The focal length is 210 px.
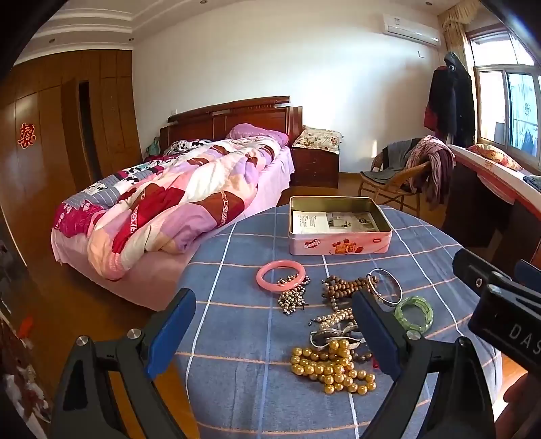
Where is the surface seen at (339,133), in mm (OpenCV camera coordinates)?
(775, -1160, 2146)

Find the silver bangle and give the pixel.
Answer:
(389, 287)

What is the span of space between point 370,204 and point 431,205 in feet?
3.06

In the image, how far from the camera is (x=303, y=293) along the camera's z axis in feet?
0.99

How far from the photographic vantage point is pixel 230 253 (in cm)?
38.7

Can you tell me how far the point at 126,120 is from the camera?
7.981 feet

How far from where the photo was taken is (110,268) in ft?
2.15

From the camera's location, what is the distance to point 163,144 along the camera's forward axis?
8.431 feet

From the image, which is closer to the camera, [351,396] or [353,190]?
[351,396]

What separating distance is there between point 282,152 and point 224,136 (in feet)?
2.91

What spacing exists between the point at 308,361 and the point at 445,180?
1.34 m

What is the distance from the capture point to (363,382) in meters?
0.17

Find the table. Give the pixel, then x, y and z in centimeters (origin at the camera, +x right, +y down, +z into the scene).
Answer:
(423, 243), at (32.3, 2.3, 36.2)

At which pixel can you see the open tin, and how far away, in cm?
(340, 225), 45.2 cm

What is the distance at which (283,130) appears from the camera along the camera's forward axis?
7.137 ft

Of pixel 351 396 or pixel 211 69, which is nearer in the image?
pixel 351 396

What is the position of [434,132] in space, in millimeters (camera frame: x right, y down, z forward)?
(1982, -1228, 1738)

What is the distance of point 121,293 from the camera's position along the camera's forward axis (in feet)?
2.79

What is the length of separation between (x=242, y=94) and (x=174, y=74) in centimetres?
122.6

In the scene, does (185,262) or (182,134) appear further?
(182,134)
